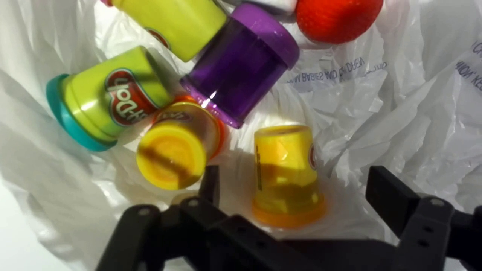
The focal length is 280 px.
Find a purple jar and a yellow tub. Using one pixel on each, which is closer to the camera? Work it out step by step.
Purple jar: pixel (241, 67), depth ≈ 14.0 cm
Yellow tub: pixel (285, 169), depth ≈ 17.1 cm
Compare the depths: 14.0 < 17.1
Closer: purple jar
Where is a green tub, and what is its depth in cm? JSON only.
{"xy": [90, 101], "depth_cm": 14.5}
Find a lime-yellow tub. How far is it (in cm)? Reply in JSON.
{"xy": [184, 26], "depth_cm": 13.6}
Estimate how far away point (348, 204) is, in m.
0.195
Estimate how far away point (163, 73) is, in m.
0.169
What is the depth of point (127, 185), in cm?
16.9
